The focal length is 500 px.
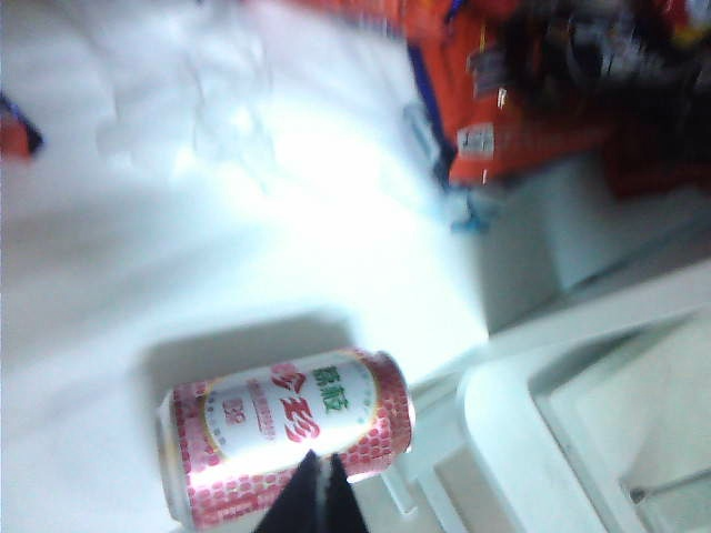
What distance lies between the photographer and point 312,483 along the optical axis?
0.086 m

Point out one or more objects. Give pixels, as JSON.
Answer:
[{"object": "can", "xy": [283, 426]}]
